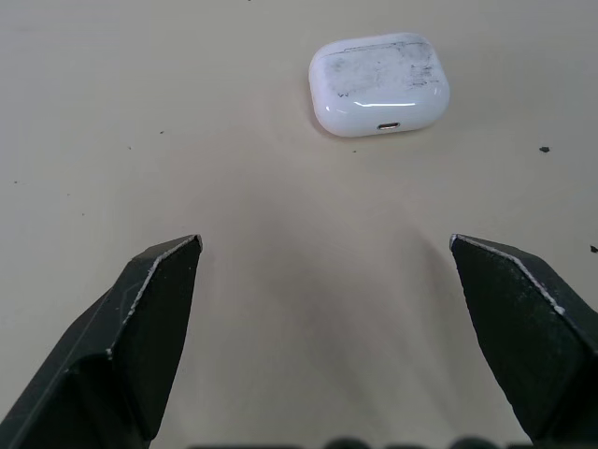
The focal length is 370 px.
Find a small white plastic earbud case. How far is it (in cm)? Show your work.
Location: (378, 84)
Opposite edges: (312, 93), (445, 76)
Size in the image = sqrt((445 - 312)^2 + (93 - 76)^2) = 134 px
True size: about 4.7 cm
Distance from the camera = focal length * true size / size in the image = 370 * 4.7 / 134 = 13.0 cm
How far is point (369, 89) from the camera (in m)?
0.126
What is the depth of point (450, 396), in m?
0.094
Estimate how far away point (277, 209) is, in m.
0.123
